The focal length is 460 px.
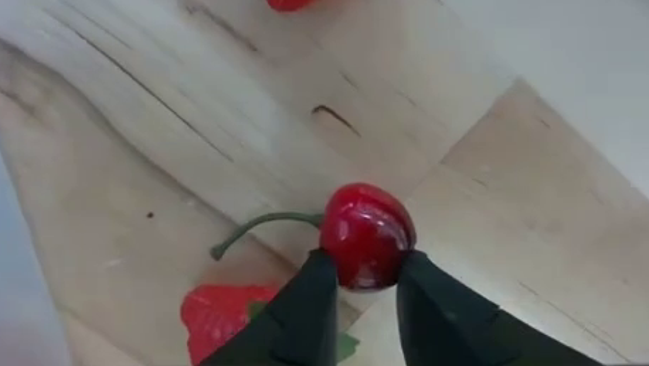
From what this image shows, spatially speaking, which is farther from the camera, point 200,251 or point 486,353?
point 200,251

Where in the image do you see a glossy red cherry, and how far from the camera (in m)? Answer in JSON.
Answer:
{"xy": [366, 233], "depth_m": 0.107}

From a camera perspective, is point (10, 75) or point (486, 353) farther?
point (10, 75)

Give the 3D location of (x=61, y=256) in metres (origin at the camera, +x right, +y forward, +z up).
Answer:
(-0.074, 0.129, -0.020)

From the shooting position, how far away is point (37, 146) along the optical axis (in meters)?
0.122

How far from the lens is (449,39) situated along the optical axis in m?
0.110

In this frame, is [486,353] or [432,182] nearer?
[486,353]

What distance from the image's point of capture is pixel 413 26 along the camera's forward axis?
110 mm

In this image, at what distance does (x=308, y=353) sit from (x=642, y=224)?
0.105 meters

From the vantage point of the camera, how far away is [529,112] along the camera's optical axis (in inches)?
4.46

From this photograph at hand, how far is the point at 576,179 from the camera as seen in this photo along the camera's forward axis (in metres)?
0.117

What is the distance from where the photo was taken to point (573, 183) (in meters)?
0.117

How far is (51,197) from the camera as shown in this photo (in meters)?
0.125

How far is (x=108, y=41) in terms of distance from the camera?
11.4 cm

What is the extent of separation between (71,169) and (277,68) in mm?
61

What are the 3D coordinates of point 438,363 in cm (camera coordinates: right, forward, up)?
(1.9, 7.6, -3.0)

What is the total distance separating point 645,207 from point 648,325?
0.118 feet

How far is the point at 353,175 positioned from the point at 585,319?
0.079 meters

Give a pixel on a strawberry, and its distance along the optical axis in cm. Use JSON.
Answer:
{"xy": [227, 319], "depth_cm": 11.1}
